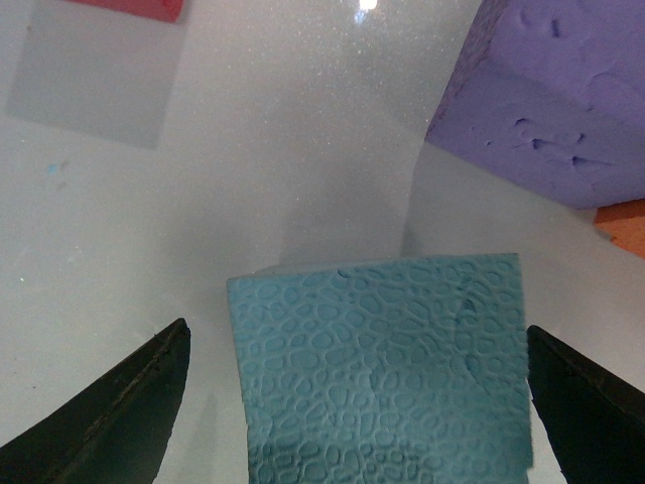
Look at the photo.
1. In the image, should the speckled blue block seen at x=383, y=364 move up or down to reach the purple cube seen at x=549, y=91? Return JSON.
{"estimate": "up"}
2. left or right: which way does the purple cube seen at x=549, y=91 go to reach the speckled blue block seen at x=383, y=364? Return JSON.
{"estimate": "left"}
